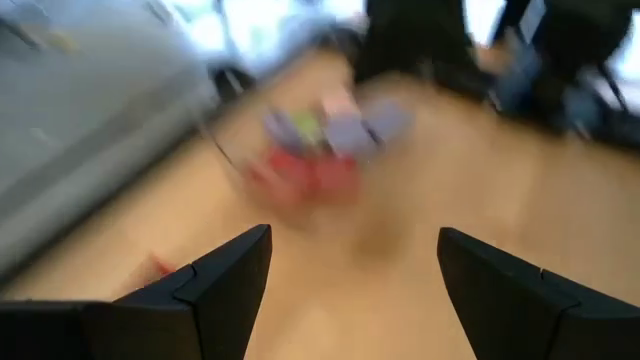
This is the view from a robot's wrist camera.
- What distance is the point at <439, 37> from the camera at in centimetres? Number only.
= 18.8
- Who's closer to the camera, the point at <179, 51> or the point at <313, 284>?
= point at <313, 284>
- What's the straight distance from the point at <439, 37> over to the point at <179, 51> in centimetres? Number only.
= 235.7
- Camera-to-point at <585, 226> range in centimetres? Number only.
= 34.3
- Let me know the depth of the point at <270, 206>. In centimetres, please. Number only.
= 36.4
